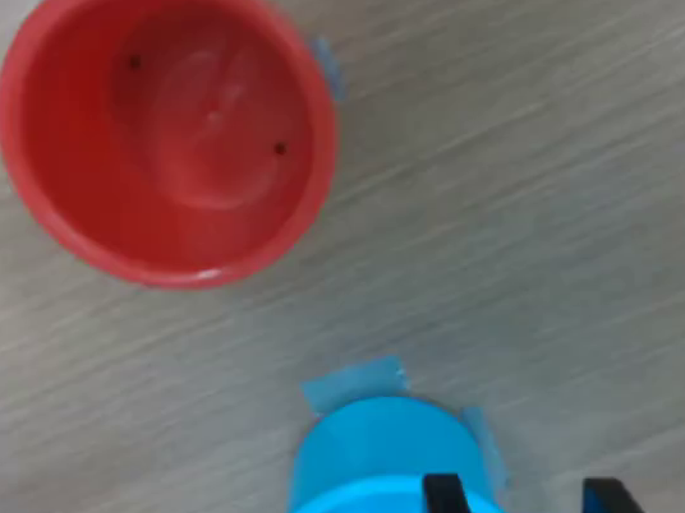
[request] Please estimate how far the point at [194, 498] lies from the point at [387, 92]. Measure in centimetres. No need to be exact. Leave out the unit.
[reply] 20
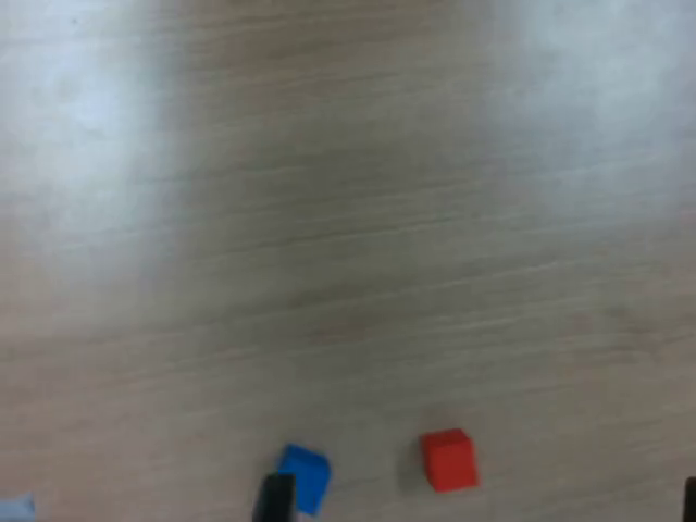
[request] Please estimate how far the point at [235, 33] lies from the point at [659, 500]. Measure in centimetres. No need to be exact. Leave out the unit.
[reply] 38
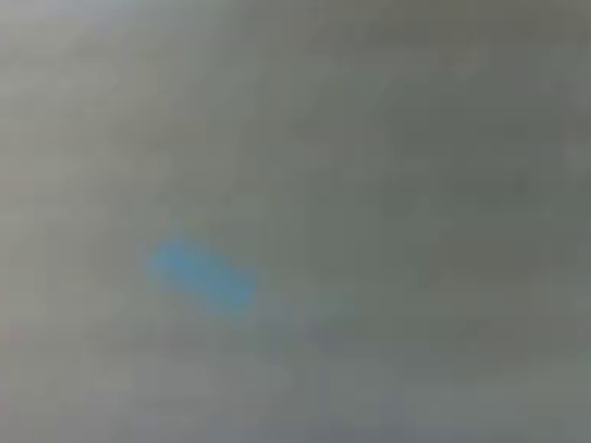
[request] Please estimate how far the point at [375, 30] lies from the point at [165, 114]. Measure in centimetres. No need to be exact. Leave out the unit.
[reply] 5
